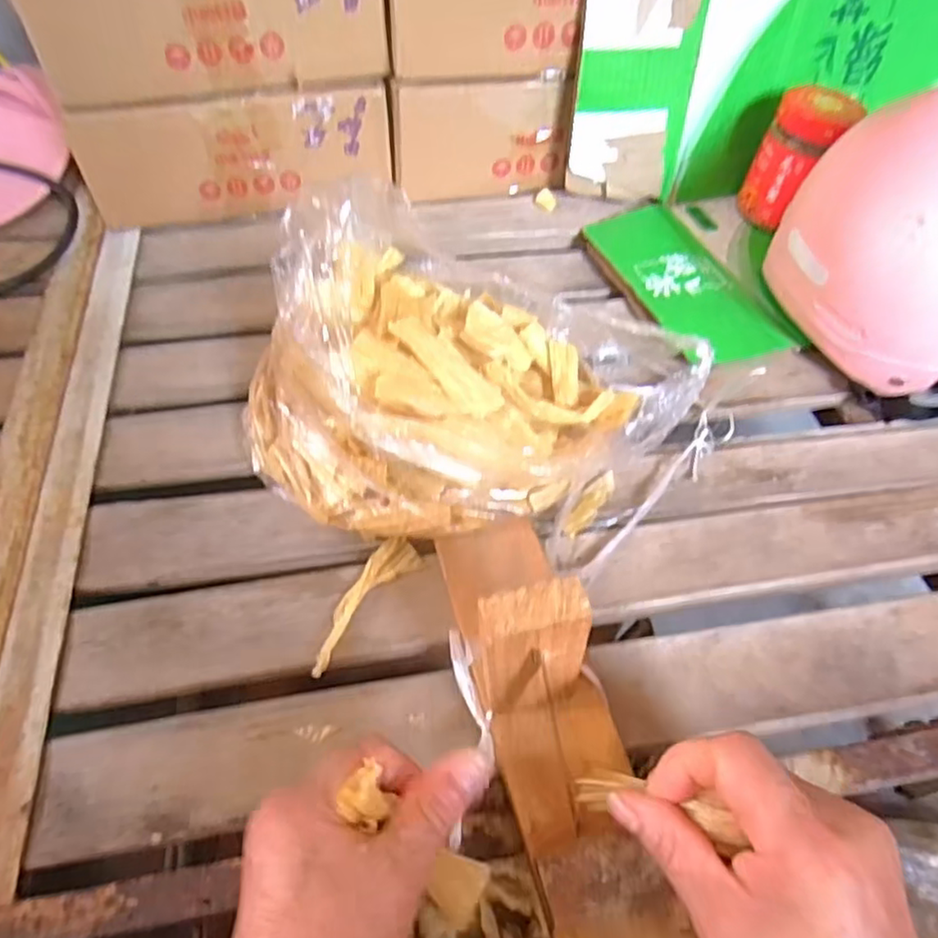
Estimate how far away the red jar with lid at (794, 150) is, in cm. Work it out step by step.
Edge pixels: (841, 92), (742, 217)
Real size ≈ 14.2 cm
Size in pixels = √((841 − 742)² + (217 − 92)²) = 159 px
Focal length ≈ 650 px
Depth = focal length × real size ÷ size in pixels = 650 × 14.2 ÷ 159 = 58.1 cm
